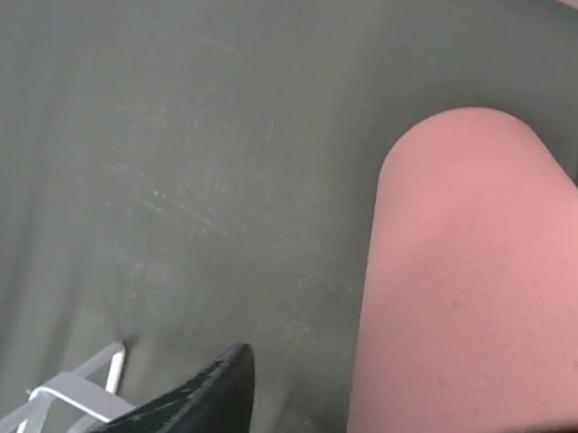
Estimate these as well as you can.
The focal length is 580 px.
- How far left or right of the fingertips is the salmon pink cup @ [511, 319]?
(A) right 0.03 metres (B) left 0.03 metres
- (A) right 0.03 metres
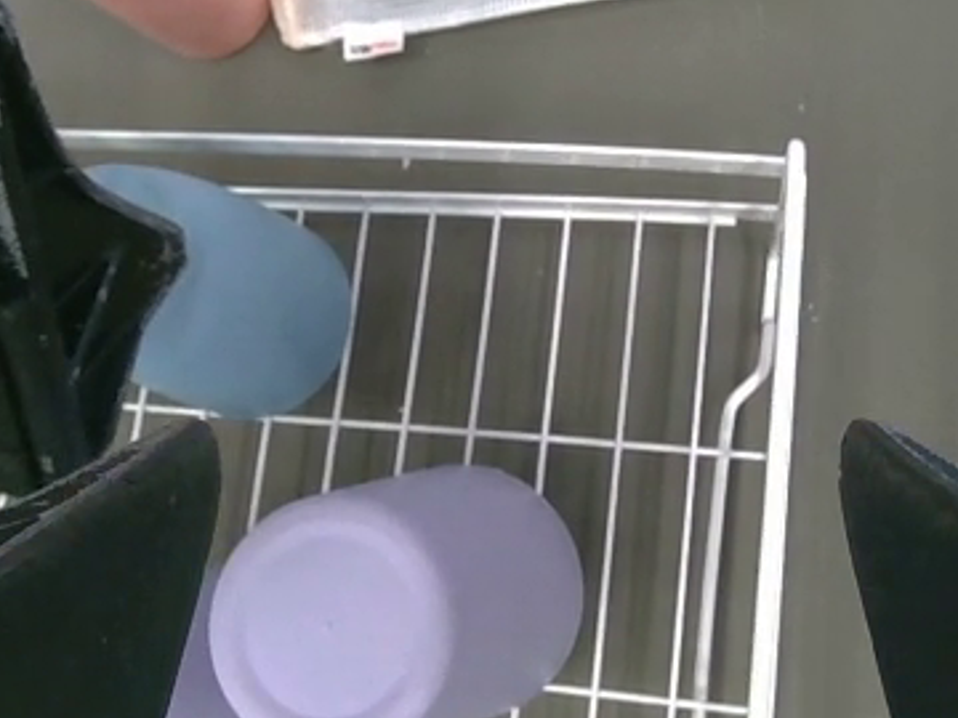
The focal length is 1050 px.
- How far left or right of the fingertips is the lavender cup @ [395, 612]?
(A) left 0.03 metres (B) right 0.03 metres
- (A) left 0.03 metres
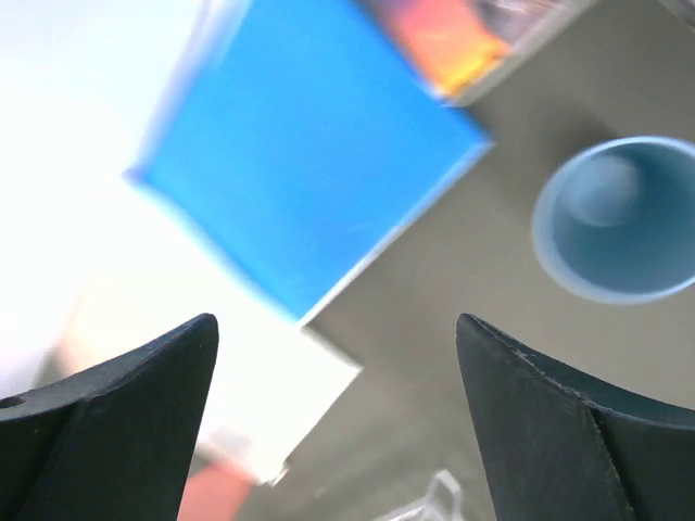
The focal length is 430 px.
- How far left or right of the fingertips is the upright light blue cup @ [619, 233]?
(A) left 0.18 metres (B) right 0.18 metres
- (B) right 0.18 metres
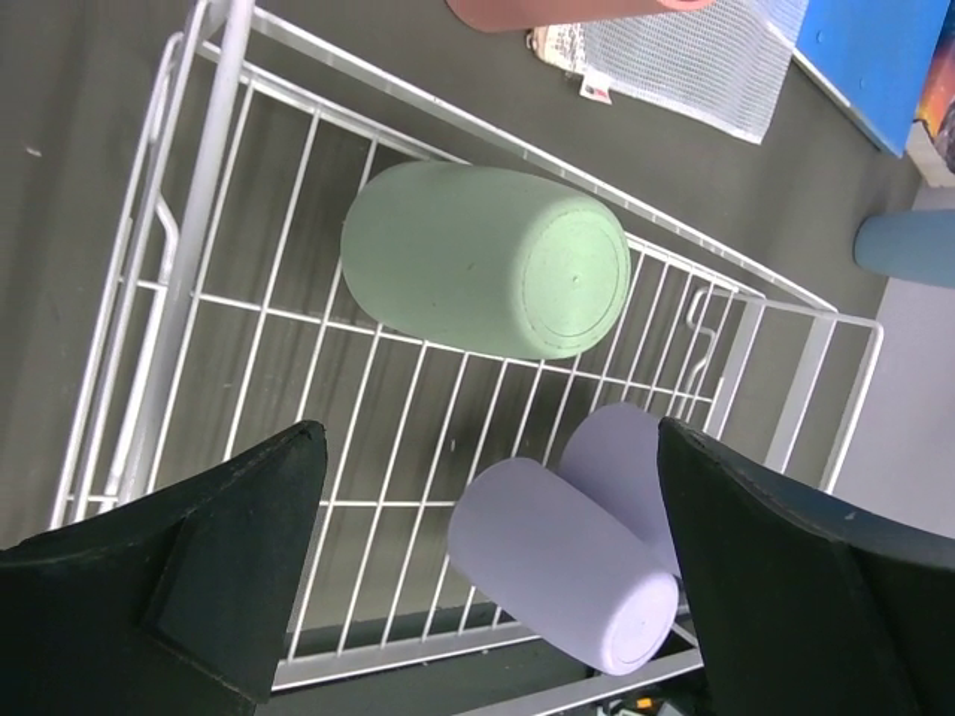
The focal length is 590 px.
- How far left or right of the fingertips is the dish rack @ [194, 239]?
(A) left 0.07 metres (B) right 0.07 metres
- (A) left 0.07 metres
